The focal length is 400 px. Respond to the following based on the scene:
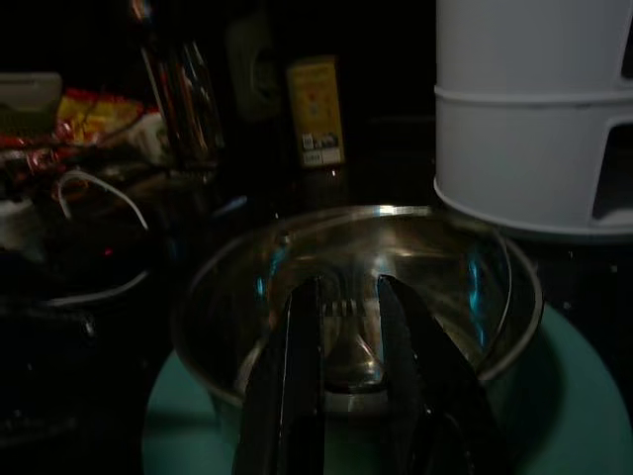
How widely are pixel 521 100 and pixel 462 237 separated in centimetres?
17.0

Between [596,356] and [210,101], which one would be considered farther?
[210,101]

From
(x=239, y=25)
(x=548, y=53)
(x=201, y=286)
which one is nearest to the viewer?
(x=201, y=286)

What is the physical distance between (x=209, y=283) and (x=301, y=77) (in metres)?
0.43

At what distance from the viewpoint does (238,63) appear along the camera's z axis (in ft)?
1.62

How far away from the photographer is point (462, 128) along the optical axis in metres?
0.34

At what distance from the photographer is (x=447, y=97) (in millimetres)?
343

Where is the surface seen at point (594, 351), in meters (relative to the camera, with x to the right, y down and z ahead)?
(0.122, 0.054, 0.176)

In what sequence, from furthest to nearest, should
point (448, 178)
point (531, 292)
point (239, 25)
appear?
point (239, 25)
point (448, 178)
point (531, 292)

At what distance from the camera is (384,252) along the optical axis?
0.21 meters

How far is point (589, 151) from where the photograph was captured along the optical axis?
291mm

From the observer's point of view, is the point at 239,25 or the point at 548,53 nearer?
the point at 548,53

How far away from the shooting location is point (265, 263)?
0.676 feet

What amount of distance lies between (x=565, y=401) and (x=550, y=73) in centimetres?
22.3

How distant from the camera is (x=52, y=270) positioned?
0.31 m

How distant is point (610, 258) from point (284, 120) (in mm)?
426

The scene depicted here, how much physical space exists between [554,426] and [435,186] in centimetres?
29.8

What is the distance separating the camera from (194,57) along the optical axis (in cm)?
46.2

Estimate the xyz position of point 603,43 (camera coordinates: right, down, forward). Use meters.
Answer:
(0.185, -0.121, 0.260)

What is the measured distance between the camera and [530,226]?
0.32 meters

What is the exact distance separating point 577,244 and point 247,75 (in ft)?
1.33

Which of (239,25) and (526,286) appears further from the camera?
(239,25)

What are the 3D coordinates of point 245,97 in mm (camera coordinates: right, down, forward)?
(-93, -168, 508)
